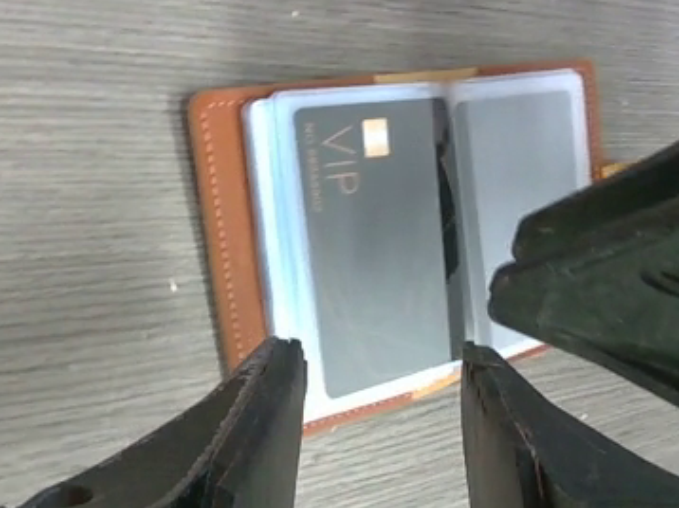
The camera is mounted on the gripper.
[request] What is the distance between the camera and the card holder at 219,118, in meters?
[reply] ~0.198 meters
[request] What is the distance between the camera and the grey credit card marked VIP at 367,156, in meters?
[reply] ~0.218 meters
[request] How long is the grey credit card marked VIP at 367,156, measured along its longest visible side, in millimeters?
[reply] ~84 millimeters
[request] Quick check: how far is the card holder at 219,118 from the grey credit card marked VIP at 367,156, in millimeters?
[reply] ~44 millimeters
